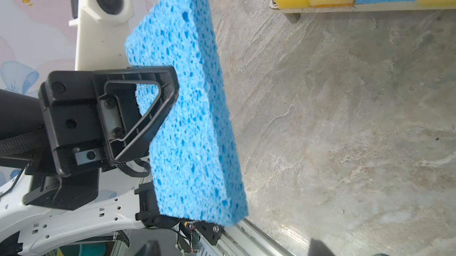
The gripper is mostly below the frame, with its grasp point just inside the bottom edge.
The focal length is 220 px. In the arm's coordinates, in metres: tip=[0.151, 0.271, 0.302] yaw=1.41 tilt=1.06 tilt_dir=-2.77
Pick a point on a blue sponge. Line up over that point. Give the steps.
Blue sponge: pixel (195, 162)
Going straight down, the gripper lands at: (373, 230)
Gap right in the picture ≈ -0.023 m
Gap up in the picture ≈ 0.040 m
Picture right, in the arm's axes = (cos(yaw), sin(yaw)) = (cos(1.41), sin(1.41)) = (0.160, 0.987)
Picture up, in the arm's axes = (-sin(yaw), cos(yaw)) = (-0.987, 0.160)
Move = gap right × picture right + gap up × picture up = -0.023 × (0.160, 0.987) + 0.040 × (-0.987, 0.160) = (-0.043, -0.016) m
Target = tip + move = (0.151, 0.271) + (-0.043, -0.016) = (0.108, 0.255) m
Length of the move = √((-0.043)² + (-0.016)²) = 0.046 m
Lined up before the move (within 0.02 m)? 0.046 ≥ 0.02, so no
